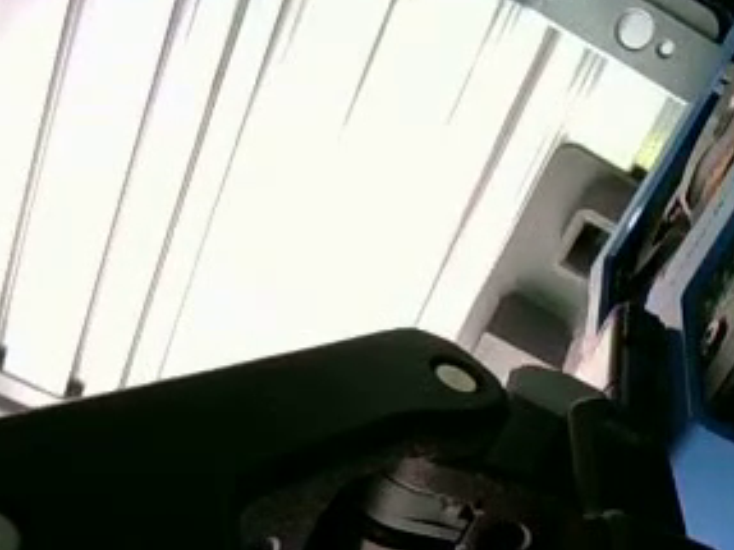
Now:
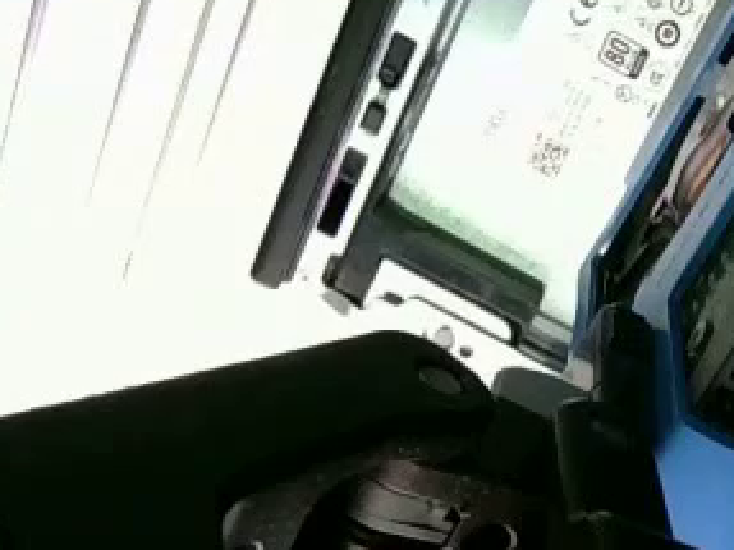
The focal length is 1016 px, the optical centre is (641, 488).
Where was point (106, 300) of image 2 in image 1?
[193, 115]
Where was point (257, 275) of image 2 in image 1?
out of view
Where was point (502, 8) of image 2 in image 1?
out of view
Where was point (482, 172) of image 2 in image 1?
out of view
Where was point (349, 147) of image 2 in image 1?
out of view
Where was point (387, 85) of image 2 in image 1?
out of view
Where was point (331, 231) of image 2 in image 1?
out of view
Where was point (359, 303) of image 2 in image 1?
out of view
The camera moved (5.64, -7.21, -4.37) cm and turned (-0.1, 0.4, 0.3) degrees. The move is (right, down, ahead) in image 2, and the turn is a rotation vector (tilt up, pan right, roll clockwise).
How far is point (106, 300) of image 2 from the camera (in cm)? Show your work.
Match in image 1: (193, 115)
Lens distortion: small
Corrected for the turn = (193, 115) rotated by (0.1, -0.4, -0.3) degrees = (182, 114)
Shift in y = 114 - 300 = -186 px
Pixels from centre = 114 - 488 = -374 px
Depth = (focal length · move down - pixels from centre · move ahead) / shift = (1016 · (-7.21) - (-374) · (-4.37)) / (-186) = (-7325.36 - 1634.38) / (-186) = -8959.74 / (-186) = 48.2 cm
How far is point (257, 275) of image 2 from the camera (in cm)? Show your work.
Match in image 1: out of view, so can't triangulate
Depth by eye ≈ 29.0 cm
